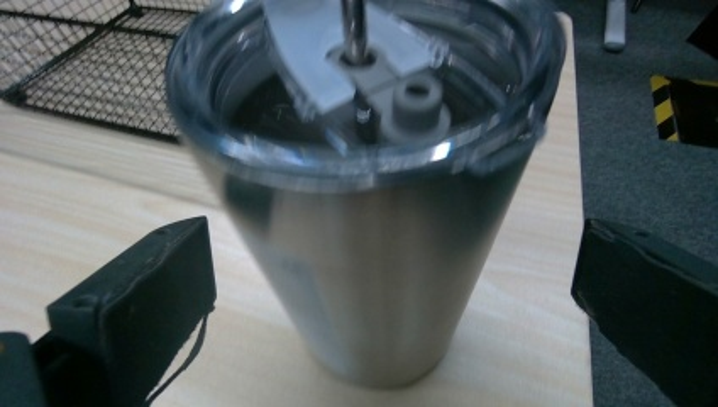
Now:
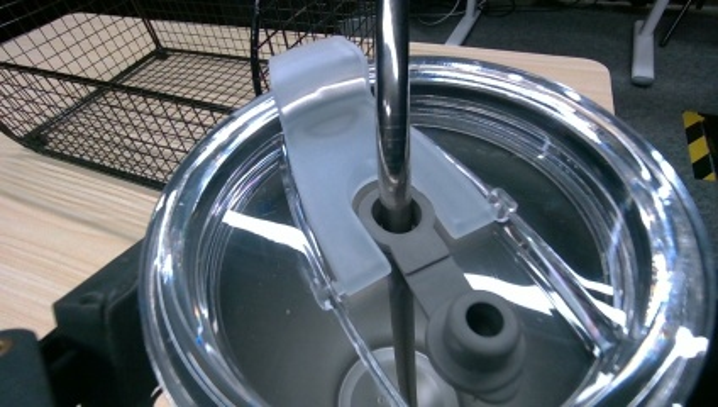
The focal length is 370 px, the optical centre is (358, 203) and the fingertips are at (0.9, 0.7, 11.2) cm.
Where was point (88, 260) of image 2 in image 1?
[84, 201]
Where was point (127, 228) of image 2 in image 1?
[120, 172]
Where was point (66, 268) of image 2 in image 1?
[62, 210]
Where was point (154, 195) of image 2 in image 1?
[144, 142]
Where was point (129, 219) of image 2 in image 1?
[120, 165]
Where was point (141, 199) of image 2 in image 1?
[130, 147]
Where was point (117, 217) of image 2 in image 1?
[108, 164]
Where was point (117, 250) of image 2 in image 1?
[111, 192]
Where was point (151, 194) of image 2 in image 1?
[140, 142]
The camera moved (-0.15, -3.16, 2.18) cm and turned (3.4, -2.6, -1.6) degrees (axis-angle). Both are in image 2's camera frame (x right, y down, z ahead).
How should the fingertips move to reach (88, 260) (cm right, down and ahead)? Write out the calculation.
Same point in image 1: (84, 201)
Lens distortion: small
With the camera's turn undone = (84, 201) rotated by (-3.4, 2.6, 1.6) degrees = (109, 216)
Disparity in y = 216 - 260 = -44 px
Pixels from centre = 216 - 203 = 13 px
Depth = (focal length * move down - pixels from centre * move ahead) / disparity = (370 * (-3.16) - 13 * 2.18) / (-44) = (-1169.2 - 28.34) / (-44) = -1197.54 / (-44) = 27.2 cm
Right of the camera ~ -20.0 cm
Down from the camera ~ 4.3 cm
Offset = (right, down, depth) - fingertips = (-20.0, 4.3, 27.2) - (0.9, 0.7, 11.2) = (-20.9, 3.6, 16.0) cm
Would the fingertips close on that exact spot? no
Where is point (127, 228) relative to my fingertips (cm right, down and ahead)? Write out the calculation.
Same point in image 1: (120, 172)
Lens distortion: small
With the camera's turn undone = (120, 172) rotated by (-3.4, 2.6, 1.6) degrees = (145, 188)
Disparity in y = 188 - 228 = -40 px
Pixels from centre = 188 - 203 = -15 px
Depth = (focal length * move down - pixels from centre * move ahead) / disparity = (370 * (-3.16) - (-15) * 2.18) / (-40) = (-1169.2 - (-32.7)) / (-40) = -1136.5 / (-40) = 28.4 cm
Right of the camera ~ -17.9 cm
Down from the camera ~ 1.9 cm
Offset = (right, down, depth) - fingertips = (-17.9, 1.9, 28.4) - (0.9, 0.7, 11.2) = (-18.8, 1.2, 17.2) cm
Would the fingertips close on that exact spot? no
